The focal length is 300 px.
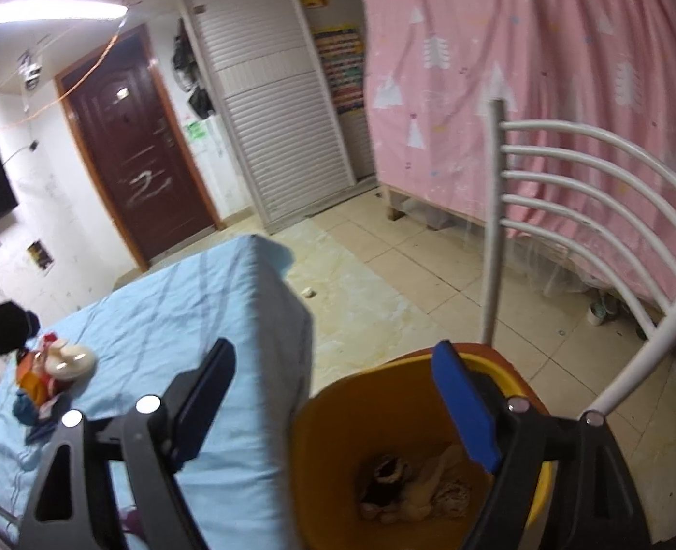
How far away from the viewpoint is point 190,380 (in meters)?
0.08

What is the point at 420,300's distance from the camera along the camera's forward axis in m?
1.24

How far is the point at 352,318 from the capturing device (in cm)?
126.2

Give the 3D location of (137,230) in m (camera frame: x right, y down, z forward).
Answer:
(-1.760, -0.384, 2.166)

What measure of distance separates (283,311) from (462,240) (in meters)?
1.35

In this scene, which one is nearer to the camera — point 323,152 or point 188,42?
point 188,42

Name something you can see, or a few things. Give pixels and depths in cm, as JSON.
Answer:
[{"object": "brown door", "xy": [140, 157], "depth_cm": 193.3}, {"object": "yellow bin", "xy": [328, 429], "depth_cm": 29.2}]

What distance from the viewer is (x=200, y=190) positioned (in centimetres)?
226.3

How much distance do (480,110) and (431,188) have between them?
469mm

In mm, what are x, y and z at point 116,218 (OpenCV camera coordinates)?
(-1882, -469, 1988)

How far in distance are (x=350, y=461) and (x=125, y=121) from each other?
2.69 meters

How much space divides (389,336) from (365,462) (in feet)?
2.58

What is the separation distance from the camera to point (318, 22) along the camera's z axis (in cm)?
153.8

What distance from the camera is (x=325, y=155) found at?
6.642 feet

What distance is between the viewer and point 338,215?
2.08 metres

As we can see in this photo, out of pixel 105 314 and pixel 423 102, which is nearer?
pixel 105 314

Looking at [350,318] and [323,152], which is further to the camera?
[323,152]

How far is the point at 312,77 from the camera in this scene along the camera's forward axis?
1705mm
